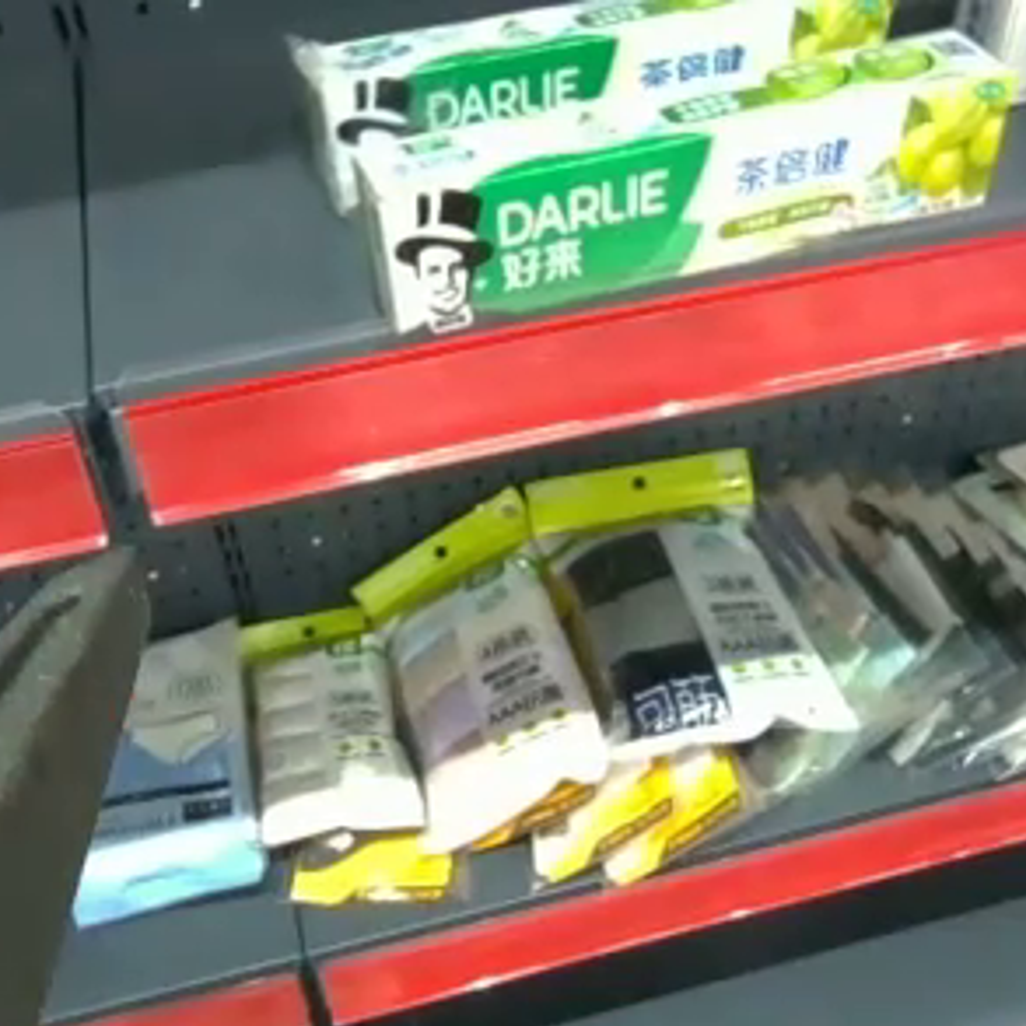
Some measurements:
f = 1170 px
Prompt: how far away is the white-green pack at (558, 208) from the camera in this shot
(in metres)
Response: 0.37m

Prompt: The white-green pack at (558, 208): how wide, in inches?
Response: 2in

